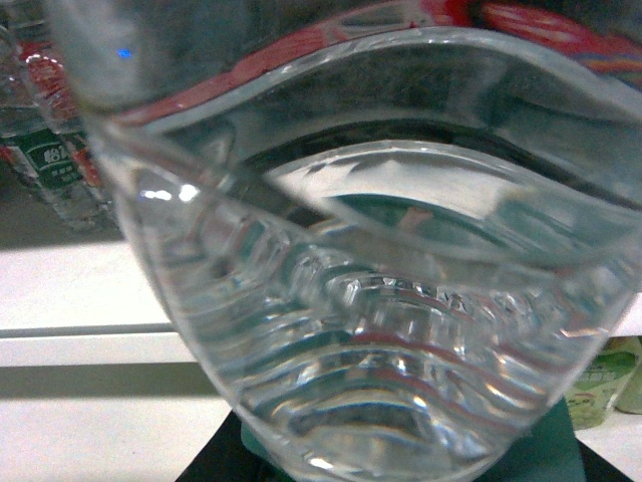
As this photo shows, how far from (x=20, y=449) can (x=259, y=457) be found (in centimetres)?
65.4

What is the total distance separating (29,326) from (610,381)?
558 mm

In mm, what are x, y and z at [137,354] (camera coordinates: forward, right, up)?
(319, -151, -84)

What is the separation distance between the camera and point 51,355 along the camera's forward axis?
1.082 ft

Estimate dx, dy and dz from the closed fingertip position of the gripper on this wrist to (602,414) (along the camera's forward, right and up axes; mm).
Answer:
(347, 302, -163)

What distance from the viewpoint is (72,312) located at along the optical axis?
1.100 ft

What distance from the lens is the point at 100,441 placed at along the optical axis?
520mm

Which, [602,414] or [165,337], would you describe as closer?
[165,337]

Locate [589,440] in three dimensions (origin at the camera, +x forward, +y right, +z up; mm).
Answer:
(467, 308, -225)

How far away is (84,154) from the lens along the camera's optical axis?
1.126 ft

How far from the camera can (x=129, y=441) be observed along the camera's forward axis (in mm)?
513

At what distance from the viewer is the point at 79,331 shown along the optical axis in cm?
32.6

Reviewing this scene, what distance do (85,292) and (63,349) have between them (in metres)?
0.052

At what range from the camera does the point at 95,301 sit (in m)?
0.342

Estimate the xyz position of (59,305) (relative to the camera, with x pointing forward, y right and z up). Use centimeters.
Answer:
(34.5, -23.2, -4.9)

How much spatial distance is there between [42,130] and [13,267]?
0.148m

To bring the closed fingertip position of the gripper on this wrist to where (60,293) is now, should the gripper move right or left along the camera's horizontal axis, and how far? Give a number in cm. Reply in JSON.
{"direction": "left", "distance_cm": 24.9}

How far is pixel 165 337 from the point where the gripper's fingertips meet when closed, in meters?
0.250

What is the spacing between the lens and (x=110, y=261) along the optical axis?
0.385 m

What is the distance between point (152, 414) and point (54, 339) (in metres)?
0.263

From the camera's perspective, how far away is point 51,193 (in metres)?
0.390

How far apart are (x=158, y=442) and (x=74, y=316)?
0.845 ft

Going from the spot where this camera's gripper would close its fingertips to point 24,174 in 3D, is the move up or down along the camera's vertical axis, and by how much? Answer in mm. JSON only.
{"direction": "up", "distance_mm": 96}
